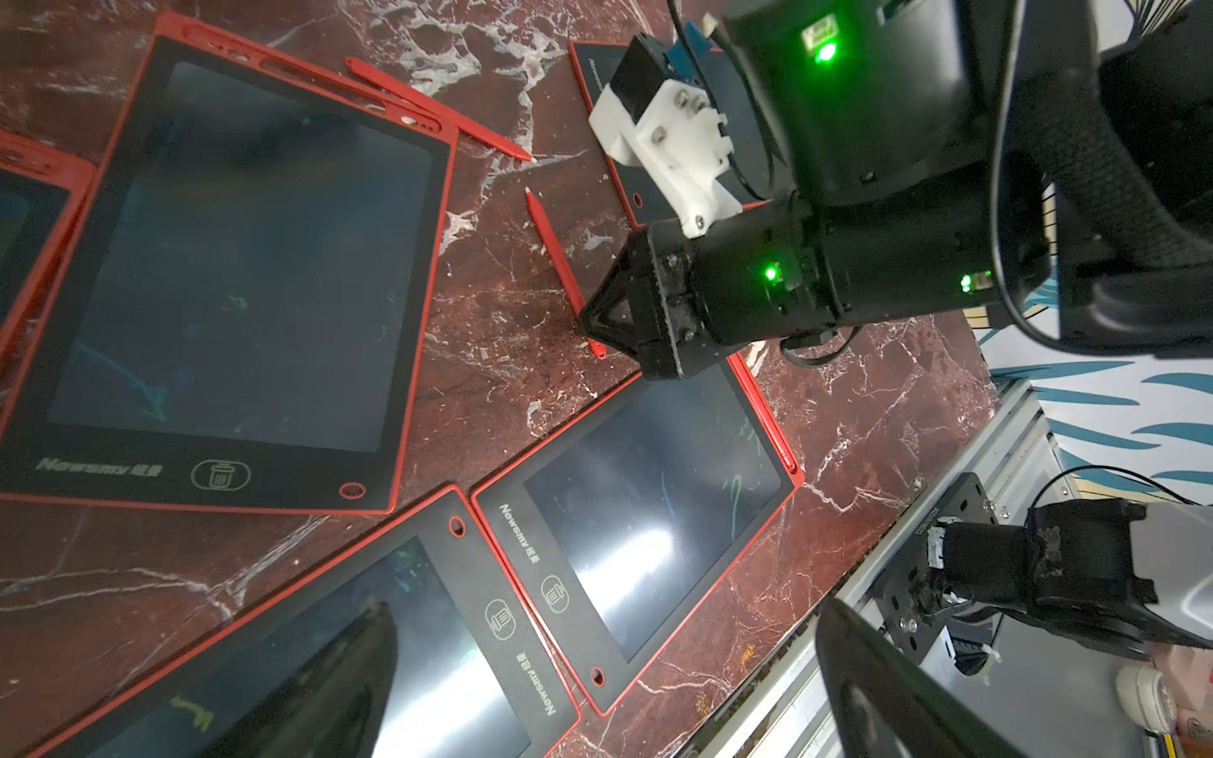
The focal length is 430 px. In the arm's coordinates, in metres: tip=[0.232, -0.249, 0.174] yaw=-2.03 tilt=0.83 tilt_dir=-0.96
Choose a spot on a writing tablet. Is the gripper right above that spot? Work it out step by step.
Writing tablet: pixel (393, 656)
Going straight down, the gripper lands at: (472, 542)
Error right in the image ≈ -0.042 m
Error up in the image ≈ -0.008 m
Image right, in the arm's axes = (cos(yaw), sin(yaw)) = (cos(-2.03), sin(-2.03)) = (-0.443, -0.896)
Image up, in the arm's axes = (-sin(yaw), cos(yaw)) = (0.896, -0.443)
Move = error right × image right + error up × image up = -0.042 × (-0.443, -0.896) + (-0.008) × (0.896, -0.443) = (0.011, 0.041) m
New position = tip + move = (0.232, -0.249) + (0.011, 0.041) = (0.243, -0.208) m
Length of the move = √(0.011² + 0.041²) = 0.042 m
Lined up (within 0.02 m)? 0.042 ≥ 0.02, so no
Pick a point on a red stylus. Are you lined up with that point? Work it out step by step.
Red stylus: pixel (360, 67)
Going straight down, the gripper lands at: (472, 542)
Error right in the image ≈ -0.082 m
Error up in the image ≈ 0.253 m
Image right, in the arm's axes = (cos(yaw), sin(yaw)) = (cos(-2.03), sin(-2.03)) = (-0.443, -0.896)
Image up, in the arm's axes = (-sin(yaw), cos(yaw)) = (0.896, -0.443)
Move = error right × image right + error up × image up = -0.082 × (-0.443, -0.896) + 0.253 × (0.896, -0.443) = (0.263, -0.039) m
New position = tip + move = (0.232, -0.249) + (0.263, -0.039) = (0.495, -0.288) m
Length of the move = √(0.263² + (-0.039)²) = 0.266 m
Lined up (within 0.02 m)? 0.266 ≥ 0.02, so no
